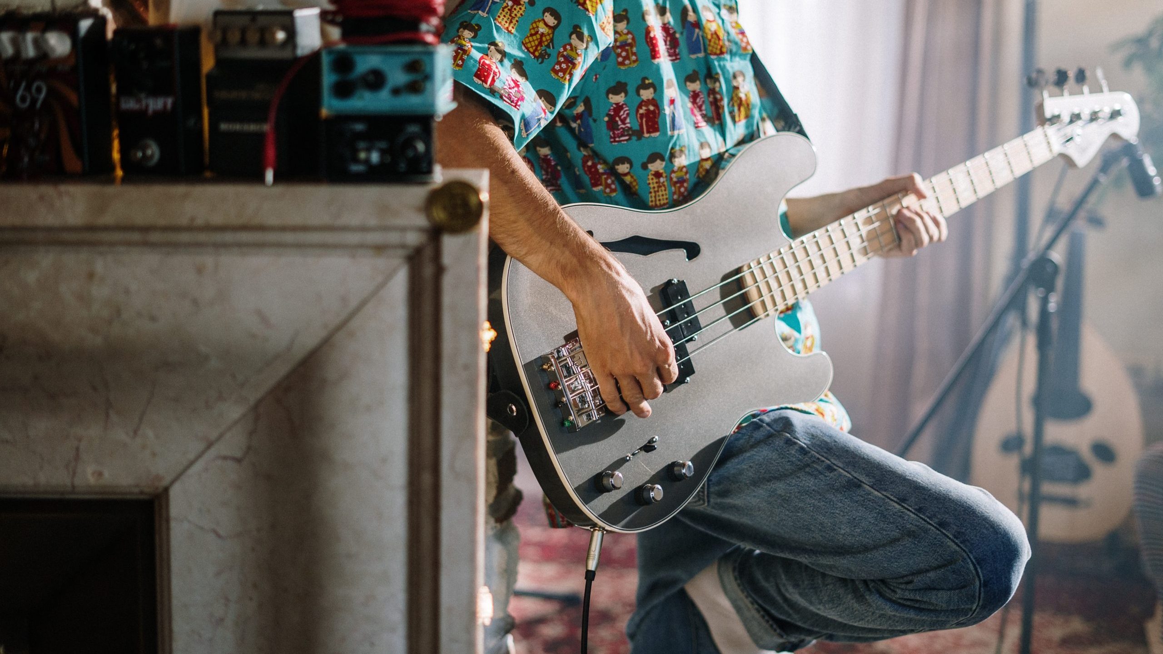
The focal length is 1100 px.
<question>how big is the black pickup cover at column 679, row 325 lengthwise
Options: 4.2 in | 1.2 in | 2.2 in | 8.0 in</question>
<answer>4.2 in</answer>
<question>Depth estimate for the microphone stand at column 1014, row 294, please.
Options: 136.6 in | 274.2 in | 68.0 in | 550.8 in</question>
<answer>68.0 in</answer>
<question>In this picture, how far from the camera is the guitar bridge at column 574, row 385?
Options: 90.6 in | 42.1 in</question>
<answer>42.1 in</answer>
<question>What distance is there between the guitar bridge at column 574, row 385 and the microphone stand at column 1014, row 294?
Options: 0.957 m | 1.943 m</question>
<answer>0.957 m</answer>
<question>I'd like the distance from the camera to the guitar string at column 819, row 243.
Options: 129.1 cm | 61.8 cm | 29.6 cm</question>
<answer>129.1 cm</answer>
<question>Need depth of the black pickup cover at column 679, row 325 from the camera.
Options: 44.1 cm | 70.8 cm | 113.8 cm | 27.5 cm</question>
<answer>113.8 cm</answer>
